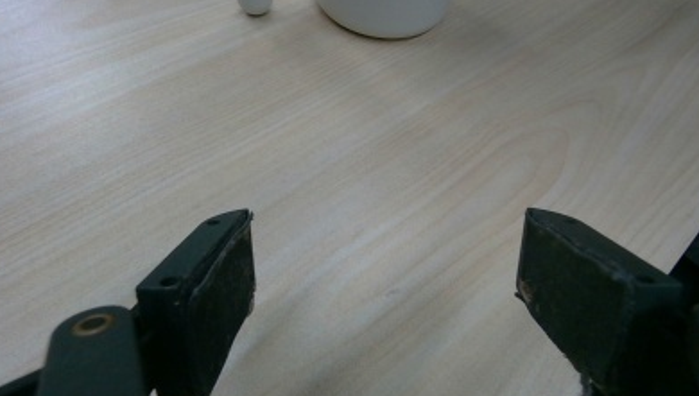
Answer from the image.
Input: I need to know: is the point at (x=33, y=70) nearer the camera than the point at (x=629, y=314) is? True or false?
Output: False.
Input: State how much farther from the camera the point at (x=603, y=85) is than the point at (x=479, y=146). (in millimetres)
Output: About 28 mm.
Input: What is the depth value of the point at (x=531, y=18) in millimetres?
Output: About 216 mm.
